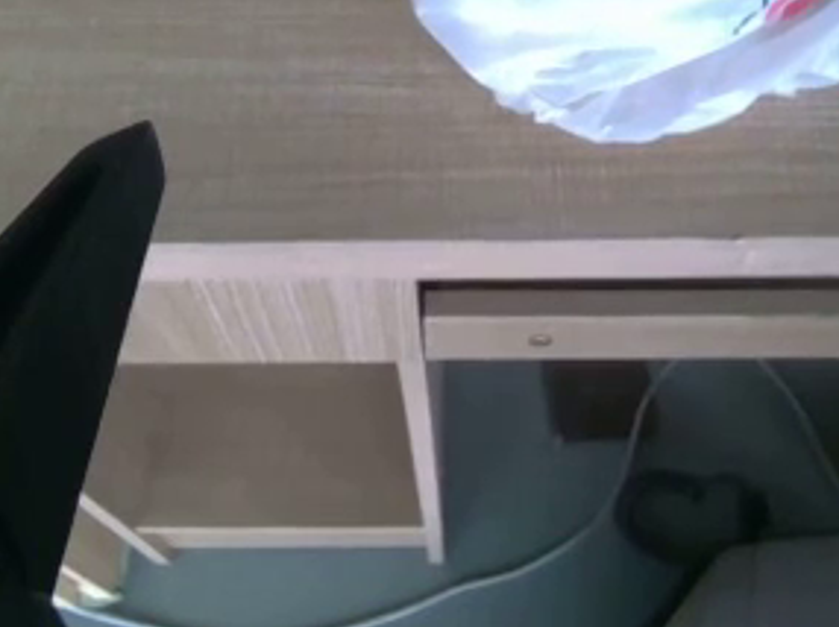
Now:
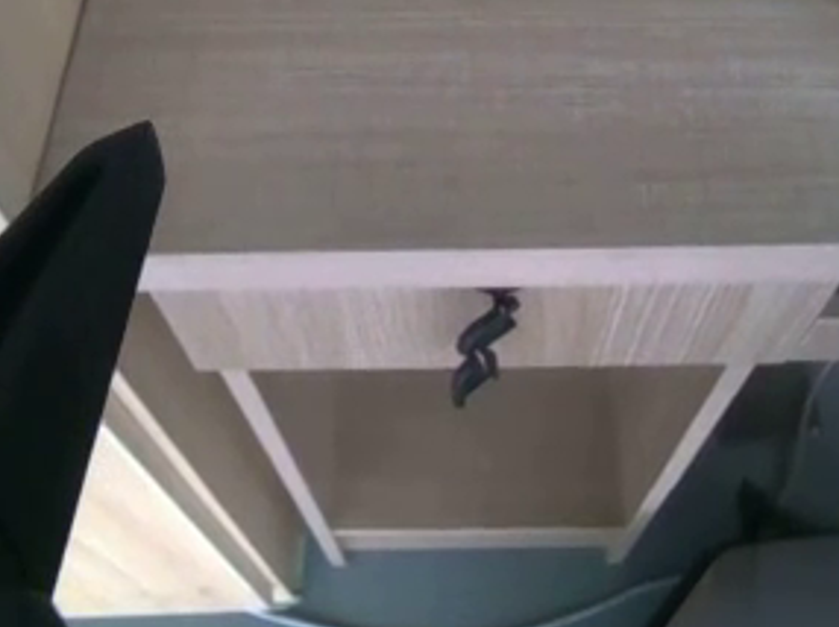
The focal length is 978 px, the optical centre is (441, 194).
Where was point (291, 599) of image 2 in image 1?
[110, 596]
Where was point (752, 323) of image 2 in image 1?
[354, 321]
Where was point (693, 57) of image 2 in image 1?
[259, 54]
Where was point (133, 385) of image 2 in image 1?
out of view
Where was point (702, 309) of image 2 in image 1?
[296, 305]
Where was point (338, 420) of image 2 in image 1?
[155, 417]
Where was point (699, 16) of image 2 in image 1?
[279, 13]
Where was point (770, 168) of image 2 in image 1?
[297, 165]
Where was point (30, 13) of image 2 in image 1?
out of view
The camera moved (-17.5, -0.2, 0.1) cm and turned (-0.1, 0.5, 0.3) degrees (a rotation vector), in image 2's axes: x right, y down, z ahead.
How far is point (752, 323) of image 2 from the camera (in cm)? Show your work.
In image 1: (354, 321)
Lens distortion: small
With the camera's turn undone = (354, 321) rotated by (0.1, -0.5, -0.3) degrees = (346, 320)
Parallax in x = 346 - 752 = -406 px
Pixels from centre = 346 - 441 = -95 px
Depth = (focal length * move right - pixels from centre * move ahead) / parallax = (978 * (-17.5) - (-95) * 0.1) / (-406) = (-17115 - (-9.5)) / (-406) = -17105.5 / (-406) = 42.1 cm
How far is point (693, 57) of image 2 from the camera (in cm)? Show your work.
In image 1: (259, 54)
Lens distortion: small
With the camera's turn undone = (259, 54) rotated by (0.1, -0.5, -0.3) degrees = (249, 53)
Parallax in x = 249 - 693 = -444 px
Pixels from centre = 249 - 441 = -192 px
Depth = (focal length * move right - pixels from centre * move ahead) / parallax = (978 * (-17.5) - (-192) * 0.1) / (-444) = (-17115 - (-19.2)) / (-444) = -17095.8 / (-444) = 38.5 cm
